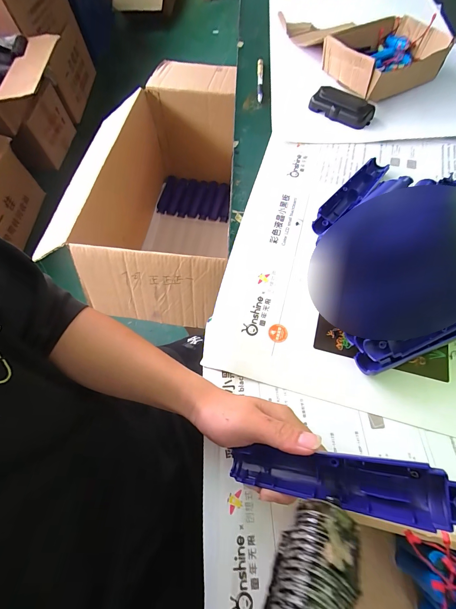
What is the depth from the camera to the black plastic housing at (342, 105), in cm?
49.7
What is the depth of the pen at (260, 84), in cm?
56.0
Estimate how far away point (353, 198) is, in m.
0.406
